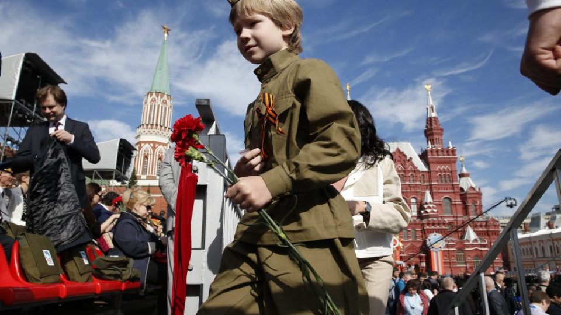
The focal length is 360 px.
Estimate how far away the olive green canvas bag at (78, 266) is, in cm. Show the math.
Edges: (75, 246), (84, 282)
Real size ≈ 29.1 cm
Size in pixels = √((84 − 75)² + (282 − 246)²) = 37 px
Distance = focal length × real size / size in pixels = 360 × 29.1 / 37 = 283.1 cm
